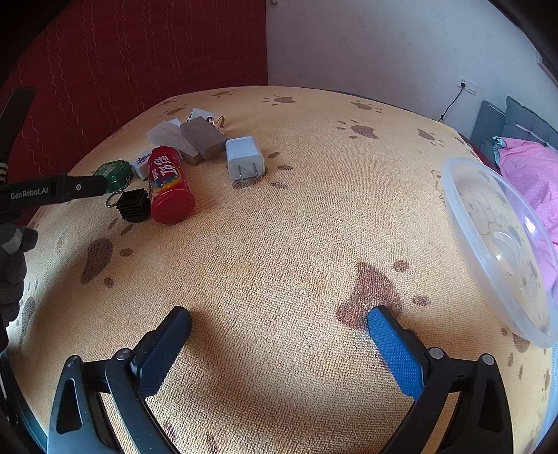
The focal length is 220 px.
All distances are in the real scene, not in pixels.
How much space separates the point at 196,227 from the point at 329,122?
230 millimetres

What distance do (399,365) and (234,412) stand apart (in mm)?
79

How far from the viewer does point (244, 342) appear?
0.102 m

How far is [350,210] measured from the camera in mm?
156

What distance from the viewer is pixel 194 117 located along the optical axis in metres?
0.213

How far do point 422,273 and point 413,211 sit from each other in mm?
61

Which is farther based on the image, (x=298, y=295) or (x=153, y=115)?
(x=153, y=115)

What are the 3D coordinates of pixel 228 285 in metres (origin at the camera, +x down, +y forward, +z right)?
(0.023, 0.121, -0.030)

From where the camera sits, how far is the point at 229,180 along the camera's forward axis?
0.179 metres

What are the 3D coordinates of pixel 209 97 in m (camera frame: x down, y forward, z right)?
(-0.319, 0.365, -0.152)

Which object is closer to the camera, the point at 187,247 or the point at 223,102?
the point at 187,247

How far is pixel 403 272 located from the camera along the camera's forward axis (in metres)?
0.124

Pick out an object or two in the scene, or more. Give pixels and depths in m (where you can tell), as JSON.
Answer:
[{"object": "red can", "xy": [169, 183], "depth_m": 0.137}, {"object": "orange paw-print cloth", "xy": [296, 209], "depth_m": 0.156}, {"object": "clear plastic bowl", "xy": [502, 251]}, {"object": "charger plug", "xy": [243, 157], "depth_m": 0.163}]

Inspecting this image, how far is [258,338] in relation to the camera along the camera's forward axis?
4.08 inches

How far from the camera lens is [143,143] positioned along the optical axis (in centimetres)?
25.0

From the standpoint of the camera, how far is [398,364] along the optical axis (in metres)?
0.071

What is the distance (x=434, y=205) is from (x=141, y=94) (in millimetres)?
657

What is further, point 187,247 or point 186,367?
point 187,247
